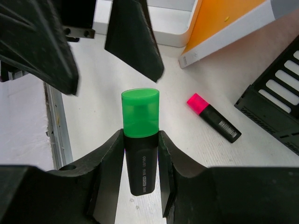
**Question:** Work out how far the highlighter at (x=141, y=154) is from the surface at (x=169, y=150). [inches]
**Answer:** 1.5 in

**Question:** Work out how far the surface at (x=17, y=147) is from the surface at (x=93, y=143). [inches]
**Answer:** 7.4 in

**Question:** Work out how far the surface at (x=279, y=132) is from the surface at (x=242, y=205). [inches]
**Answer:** 11.8 in

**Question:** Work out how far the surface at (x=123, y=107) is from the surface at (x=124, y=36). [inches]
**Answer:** 3.1 in

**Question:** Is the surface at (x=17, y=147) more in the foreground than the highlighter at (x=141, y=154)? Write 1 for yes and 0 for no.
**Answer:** 0

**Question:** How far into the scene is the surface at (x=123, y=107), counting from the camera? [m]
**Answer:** 0.124 m

